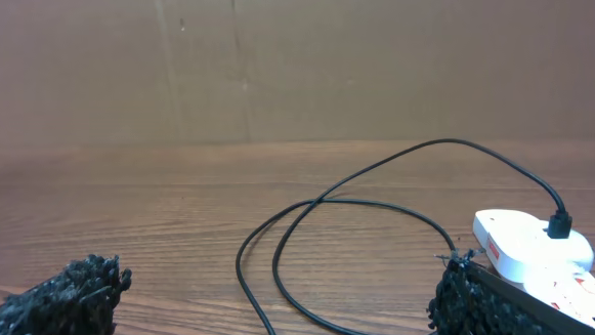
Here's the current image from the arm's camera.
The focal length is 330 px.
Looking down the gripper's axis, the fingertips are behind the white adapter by 0.132 meters.
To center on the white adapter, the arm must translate right.
